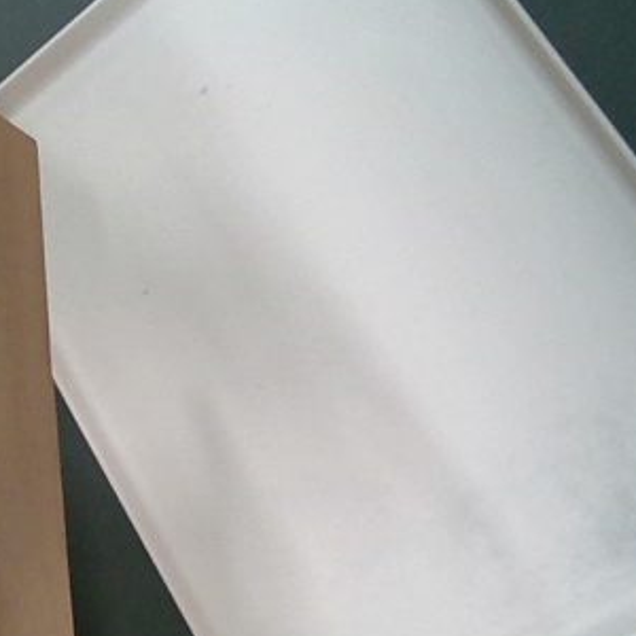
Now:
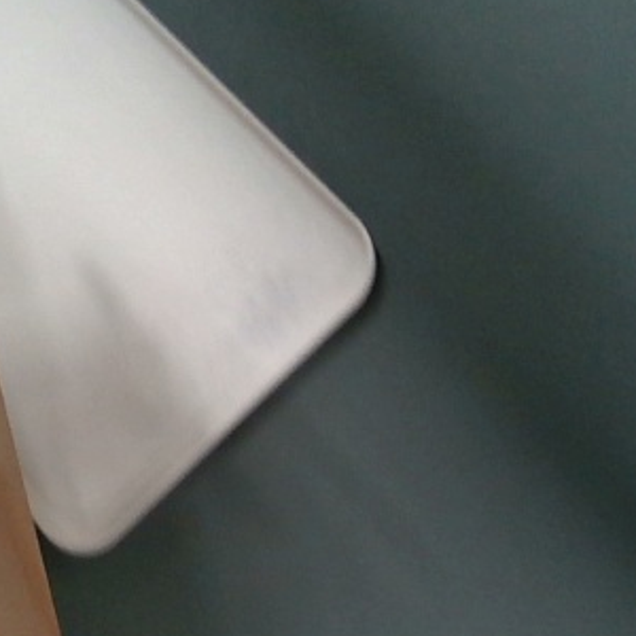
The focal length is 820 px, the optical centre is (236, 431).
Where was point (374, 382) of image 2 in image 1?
out of view
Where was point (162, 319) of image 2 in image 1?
[479, 492]
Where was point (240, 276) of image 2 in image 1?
[613, 459]
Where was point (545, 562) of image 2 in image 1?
out of view
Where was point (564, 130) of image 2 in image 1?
out of view
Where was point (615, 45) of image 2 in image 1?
out of view
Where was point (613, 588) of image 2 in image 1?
out of view
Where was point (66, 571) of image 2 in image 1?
out of view
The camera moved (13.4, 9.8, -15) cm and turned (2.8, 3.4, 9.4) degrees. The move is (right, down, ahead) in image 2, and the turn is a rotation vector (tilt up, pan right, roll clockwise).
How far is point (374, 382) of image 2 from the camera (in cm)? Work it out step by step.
Same point in image 1: out of view, so can't triangulate
Estimated depth ≈ 47.3 cm
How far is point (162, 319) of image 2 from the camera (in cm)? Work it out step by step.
Same point in image 1: (479, 492)
Lens distortion: small
Corrected for the turn = (479, 492) rotated by (-2.8, -3.4, -9.4) degrees = (438, 495)
Disparity in x = 438 - 162 = 276 px
Pixels from centre = 438 - 236 = 202 px
Depth = (focal length × move right - pixels from centre × move ahead) / disparity = (820 × 13.4 - 202 × (-15)) / 276 = (10988 - (-3030)) / 276 = 14018 / 276 = 50.8 cm
